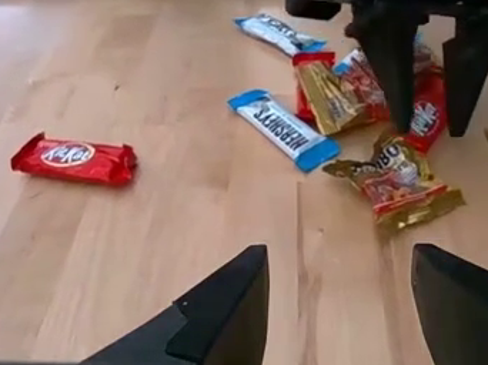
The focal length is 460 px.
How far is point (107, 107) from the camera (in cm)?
37.4
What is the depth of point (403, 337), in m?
0.242
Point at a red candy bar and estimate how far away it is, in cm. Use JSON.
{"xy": [72, 160], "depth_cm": 31.5}
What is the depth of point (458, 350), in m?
0.082
